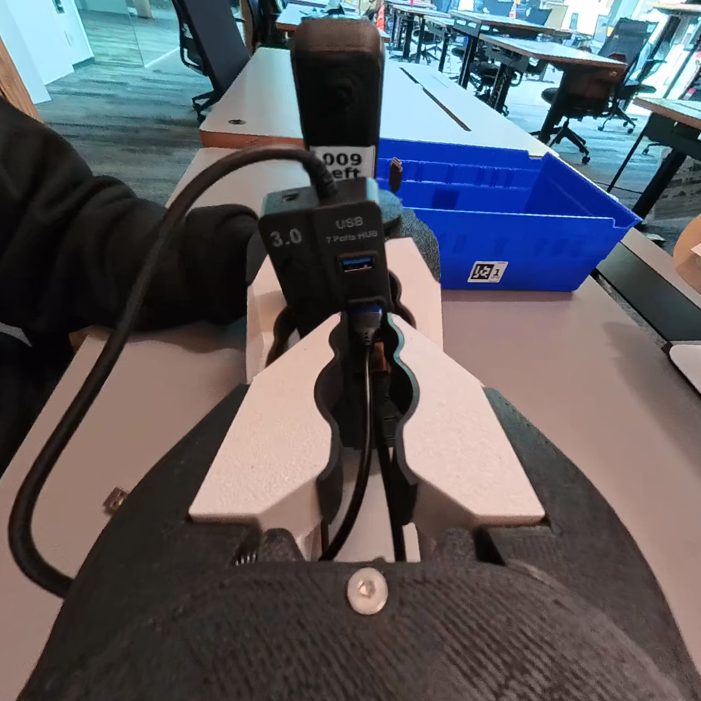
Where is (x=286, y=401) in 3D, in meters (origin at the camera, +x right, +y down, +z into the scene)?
(-0.016, 0.013, 0.089)

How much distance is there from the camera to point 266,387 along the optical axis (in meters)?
0.094

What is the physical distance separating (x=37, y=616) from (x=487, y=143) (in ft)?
3.162

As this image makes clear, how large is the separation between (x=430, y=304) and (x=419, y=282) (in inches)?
0.64

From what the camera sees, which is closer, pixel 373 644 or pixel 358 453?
pixel 373 644

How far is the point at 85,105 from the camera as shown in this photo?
10.292 feet

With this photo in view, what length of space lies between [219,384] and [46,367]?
0.661ft

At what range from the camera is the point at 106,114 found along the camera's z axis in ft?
9.842

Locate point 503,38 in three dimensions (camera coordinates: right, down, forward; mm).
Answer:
(1425, -2893, 3148)

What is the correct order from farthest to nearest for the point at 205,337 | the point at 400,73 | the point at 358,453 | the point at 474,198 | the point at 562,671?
the point at 400,73 → the point at 474,198 → the point at 205,337 → the point at 358,453 → the point at 562,671

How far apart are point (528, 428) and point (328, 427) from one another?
1.84 inches

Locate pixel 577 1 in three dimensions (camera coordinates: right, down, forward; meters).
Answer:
(2.973, -4.563, 4.385)

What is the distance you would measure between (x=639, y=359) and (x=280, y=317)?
0.391 m

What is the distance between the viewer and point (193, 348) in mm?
322

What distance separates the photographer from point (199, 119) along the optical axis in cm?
312.6

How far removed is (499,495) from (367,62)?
18.9 cm

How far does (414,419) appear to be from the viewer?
83 mm

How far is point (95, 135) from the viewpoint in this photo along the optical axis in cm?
266.2

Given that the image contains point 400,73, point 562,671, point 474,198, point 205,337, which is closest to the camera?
point 562,671

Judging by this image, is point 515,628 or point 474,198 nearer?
point 515,628

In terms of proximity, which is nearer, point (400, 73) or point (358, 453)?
point (358, 453)

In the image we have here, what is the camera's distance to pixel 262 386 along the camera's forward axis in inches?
3.73

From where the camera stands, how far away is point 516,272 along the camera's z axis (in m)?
0.400
